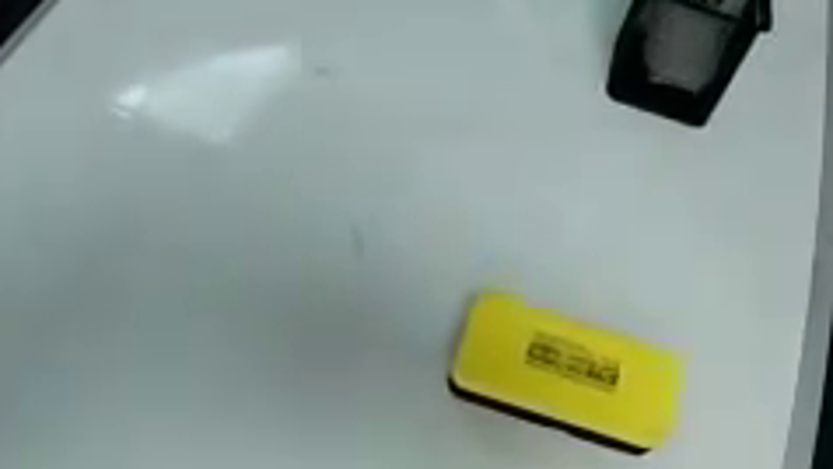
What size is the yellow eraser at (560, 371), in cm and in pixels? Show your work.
Physical size ≈ 10.6 cm
Endpoints: (463, 339), (672, 409)
Size in the image = √((672 − 463)² + (409 − 339)²) = 220 px
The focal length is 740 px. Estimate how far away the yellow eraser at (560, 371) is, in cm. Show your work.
Depth = focal length × physical size / size in the image = 740 × 10.6 / 220 = 35.7 cm
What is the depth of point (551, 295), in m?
0.395
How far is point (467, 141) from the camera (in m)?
0.431
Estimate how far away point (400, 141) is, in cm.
42.5
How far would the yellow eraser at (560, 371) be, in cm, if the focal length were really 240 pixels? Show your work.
Depth = focal length × physical size / size in the image = 240 × 10.6 / 220 = 11.6 cm
